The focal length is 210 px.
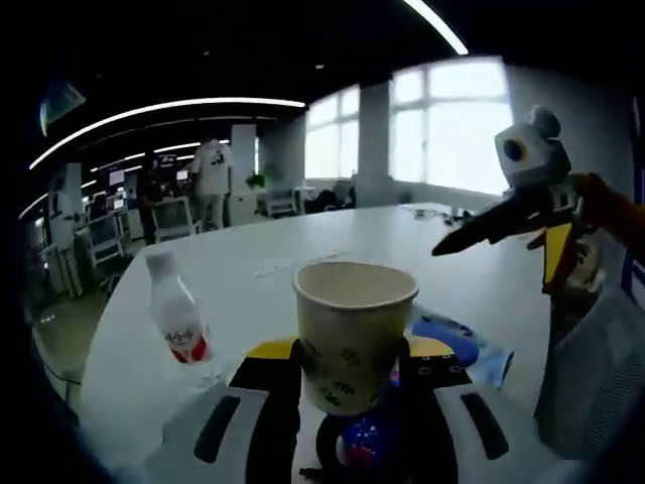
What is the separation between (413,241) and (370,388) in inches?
27.79

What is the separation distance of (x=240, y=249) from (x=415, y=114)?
2.682 metres

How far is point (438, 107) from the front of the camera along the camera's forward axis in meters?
1.997

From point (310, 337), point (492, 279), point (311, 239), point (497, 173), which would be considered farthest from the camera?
point (497, 173)

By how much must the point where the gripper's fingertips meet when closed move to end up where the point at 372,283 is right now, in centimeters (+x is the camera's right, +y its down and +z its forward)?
(2.1, -2.7, 1.4)

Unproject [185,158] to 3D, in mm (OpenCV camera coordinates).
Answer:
(-4131, -2330, 4084)

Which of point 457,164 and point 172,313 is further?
point 457,164

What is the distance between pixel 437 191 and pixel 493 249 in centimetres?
188.2

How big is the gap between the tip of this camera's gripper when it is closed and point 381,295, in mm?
34

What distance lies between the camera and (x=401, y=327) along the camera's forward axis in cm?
9.2

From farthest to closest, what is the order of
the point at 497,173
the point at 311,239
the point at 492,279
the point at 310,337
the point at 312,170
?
the point at 312,170 → the point at 497,173 → the point at 311,239 → the point at 492,279 → the point at 310,337

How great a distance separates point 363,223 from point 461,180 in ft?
5.797

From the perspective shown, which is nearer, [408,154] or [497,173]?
[497,173]

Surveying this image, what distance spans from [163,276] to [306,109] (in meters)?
4.888

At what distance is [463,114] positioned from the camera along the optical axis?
1.806 m

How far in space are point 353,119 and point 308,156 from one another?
1.405 meters

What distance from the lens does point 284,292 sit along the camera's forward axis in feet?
1.368

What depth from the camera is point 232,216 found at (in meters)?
2.775

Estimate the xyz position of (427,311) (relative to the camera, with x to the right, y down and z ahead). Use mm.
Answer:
(142, 107, 334)

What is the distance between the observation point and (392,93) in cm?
240.2

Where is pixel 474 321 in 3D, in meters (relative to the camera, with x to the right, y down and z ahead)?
(0.233, 0.131, 0.317)

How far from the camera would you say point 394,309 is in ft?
0.285

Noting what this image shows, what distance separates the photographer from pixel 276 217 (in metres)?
3.266

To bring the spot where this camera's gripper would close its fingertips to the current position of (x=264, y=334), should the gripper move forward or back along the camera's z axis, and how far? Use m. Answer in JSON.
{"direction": "forward", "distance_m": 0.173}

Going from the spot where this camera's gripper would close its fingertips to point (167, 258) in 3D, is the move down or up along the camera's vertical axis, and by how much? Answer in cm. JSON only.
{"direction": "up", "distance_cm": 4.2}

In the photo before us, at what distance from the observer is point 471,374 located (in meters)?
0.201

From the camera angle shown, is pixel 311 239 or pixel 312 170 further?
pixel 312 170
